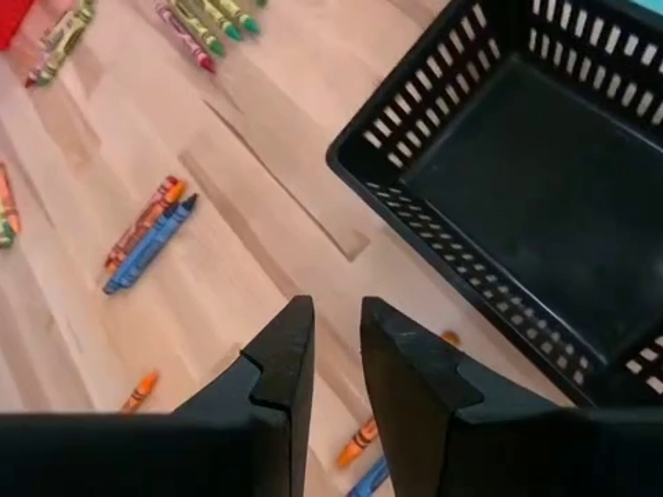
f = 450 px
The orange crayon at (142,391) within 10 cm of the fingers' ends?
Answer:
No.
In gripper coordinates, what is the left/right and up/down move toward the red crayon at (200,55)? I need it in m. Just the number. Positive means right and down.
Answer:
-0.084, -0.069
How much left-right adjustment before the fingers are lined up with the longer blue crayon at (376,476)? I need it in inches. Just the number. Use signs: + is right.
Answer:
1.0
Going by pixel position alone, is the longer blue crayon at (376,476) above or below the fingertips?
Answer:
Below.
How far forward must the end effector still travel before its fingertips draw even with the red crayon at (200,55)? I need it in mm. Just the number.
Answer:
251
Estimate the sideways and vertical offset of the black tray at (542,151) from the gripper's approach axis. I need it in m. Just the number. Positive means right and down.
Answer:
0.099, -0.023
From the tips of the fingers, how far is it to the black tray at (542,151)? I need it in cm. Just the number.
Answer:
15.2
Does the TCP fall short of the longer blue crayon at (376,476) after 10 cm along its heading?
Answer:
No.
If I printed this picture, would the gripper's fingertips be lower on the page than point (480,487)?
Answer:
No.
